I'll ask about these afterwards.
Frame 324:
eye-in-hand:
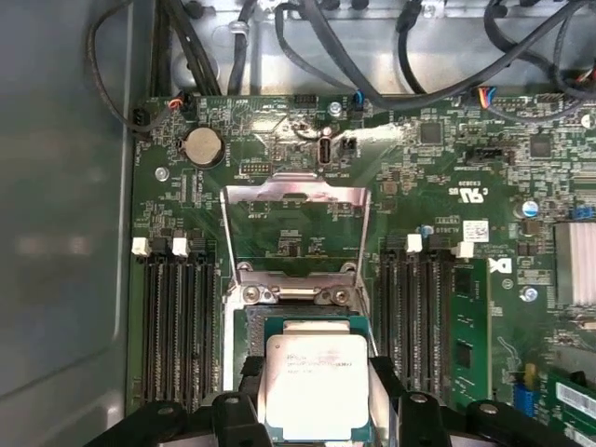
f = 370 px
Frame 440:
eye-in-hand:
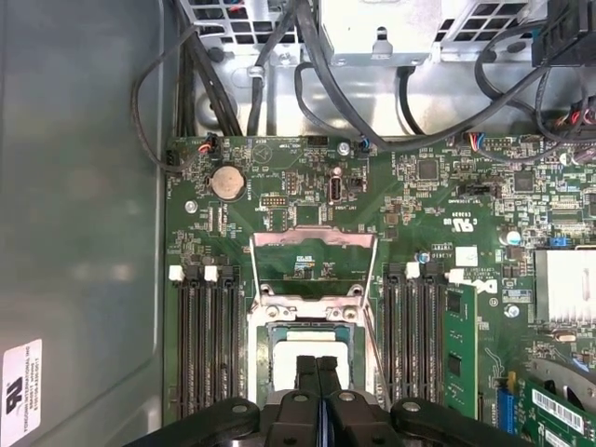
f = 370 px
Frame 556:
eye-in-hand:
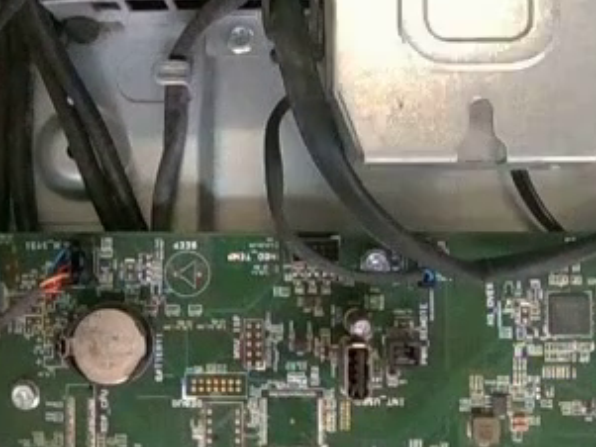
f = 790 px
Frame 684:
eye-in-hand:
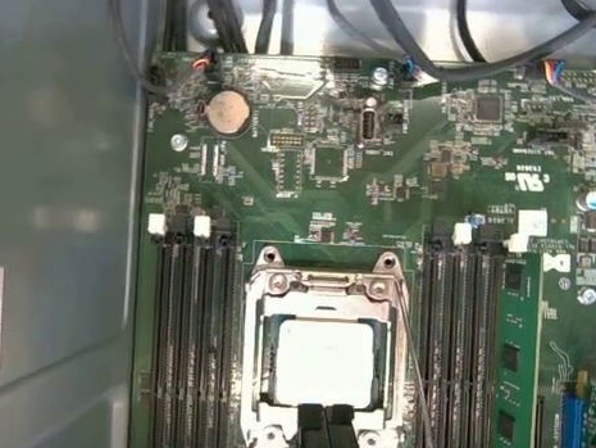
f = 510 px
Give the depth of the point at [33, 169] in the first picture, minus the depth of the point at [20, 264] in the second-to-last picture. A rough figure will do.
-8 centimetres

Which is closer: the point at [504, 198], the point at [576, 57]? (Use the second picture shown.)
the point at [576, 57]

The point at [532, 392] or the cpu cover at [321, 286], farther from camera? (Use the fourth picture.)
the cpu cover at [321, 286]

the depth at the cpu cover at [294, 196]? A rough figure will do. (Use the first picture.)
20 centimetres

